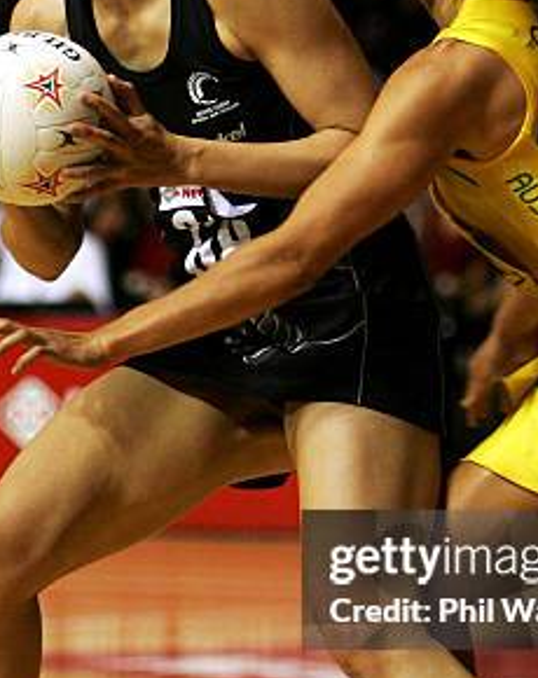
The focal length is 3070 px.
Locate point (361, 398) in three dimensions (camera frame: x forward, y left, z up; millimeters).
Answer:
(4924, -148, -96)

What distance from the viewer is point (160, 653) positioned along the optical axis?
32.4 feet

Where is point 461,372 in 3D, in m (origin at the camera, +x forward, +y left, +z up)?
(12.37, -0.78, -0.14)

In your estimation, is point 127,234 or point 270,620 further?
point 127,234

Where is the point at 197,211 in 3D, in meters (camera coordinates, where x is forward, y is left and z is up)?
(5.05, 0.12, 0.21)

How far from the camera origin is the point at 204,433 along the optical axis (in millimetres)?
5010

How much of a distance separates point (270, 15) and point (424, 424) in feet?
2.31

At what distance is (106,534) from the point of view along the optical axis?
195 inches

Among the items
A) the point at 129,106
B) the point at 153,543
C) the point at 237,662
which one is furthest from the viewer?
the point at 153,543

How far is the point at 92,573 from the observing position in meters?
12.2

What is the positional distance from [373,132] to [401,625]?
773 millimetres

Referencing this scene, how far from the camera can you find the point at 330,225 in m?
4.61

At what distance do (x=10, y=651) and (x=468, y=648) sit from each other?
0.74 m

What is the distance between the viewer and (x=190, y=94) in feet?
16.5

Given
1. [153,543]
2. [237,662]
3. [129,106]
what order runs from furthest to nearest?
[153,543]
[237,662]
[129,106]

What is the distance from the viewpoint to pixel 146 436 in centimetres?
498

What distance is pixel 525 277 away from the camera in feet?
16.2

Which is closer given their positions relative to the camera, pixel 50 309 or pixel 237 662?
pixel 237 662

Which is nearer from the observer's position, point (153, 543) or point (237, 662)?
point (237, 662)

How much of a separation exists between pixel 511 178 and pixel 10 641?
1.09 m

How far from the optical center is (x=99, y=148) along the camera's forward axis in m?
4.63

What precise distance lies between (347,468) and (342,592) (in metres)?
0.20

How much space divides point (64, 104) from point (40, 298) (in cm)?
931
